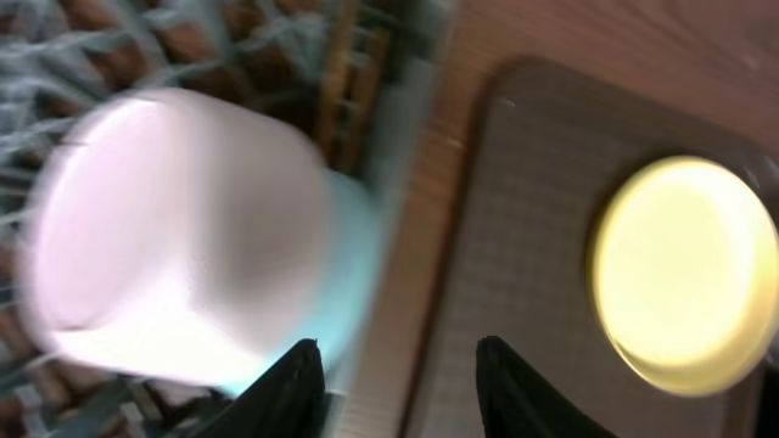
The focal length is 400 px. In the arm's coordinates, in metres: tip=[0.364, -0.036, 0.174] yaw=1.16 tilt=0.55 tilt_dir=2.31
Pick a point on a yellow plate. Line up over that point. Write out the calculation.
Yellow plate: at (685, 256)
Going straight down, the gripper lands at: (350, 311)
Offset right in the image ≈ 0.305 m
Offset up in the image ≈ 0.015 m
Image right, in the arm's axes = (cos(yaw), sin(yaw)) = (cos(1.16), sin(1.16)) = (0.399, 0.917)
Image up, in the arm's axes = (-sin(yaw), cos(yaw)) = (-0.917, 0.399)
Move = offset right × image right + offset up × image up = 0.305 × (0.399, 0.917) + 0.015 × (-0.917, 0.399) = (0.108, 0.286) m
Target = tip + move = (0.364, -0.036) + (0.108, 0.286) = (0.472, 0.250) m
Distance to move = √(0.108² + 0.286²) = 0.306 m
Lined up before the move (within 0.02 m)? 0.306 ≥ 0.02, so no
